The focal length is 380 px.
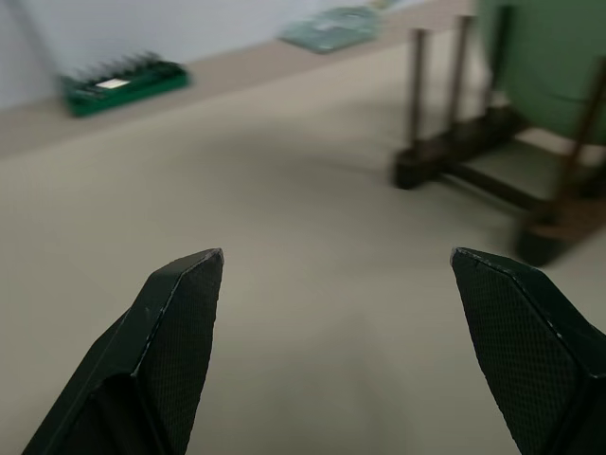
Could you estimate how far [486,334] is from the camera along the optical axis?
8.5 centimetres

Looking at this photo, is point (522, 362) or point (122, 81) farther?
point (122, 81)

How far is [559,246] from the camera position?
0.185 metres

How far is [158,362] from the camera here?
63 millimetres

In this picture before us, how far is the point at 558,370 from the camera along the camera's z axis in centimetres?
6.2

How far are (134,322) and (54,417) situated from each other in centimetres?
1.7

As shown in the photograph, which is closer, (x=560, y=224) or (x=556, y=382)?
(x=556, y=382)

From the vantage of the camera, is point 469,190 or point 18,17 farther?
point 18,17

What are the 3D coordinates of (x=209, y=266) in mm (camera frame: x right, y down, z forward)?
(-23, 9, 92)

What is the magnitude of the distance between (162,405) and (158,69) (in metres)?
0.524

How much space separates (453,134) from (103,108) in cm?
41.0

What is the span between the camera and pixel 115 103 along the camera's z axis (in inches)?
18.26

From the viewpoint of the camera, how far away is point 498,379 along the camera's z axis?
0.080 metres

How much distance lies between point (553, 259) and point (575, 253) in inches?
0.69

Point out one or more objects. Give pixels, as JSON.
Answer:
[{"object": "green plate", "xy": [544, 57]}]

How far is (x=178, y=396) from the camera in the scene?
69 mm

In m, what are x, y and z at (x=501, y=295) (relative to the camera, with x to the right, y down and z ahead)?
(0.041, 0.014, 0.078)

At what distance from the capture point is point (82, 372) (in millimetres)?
59
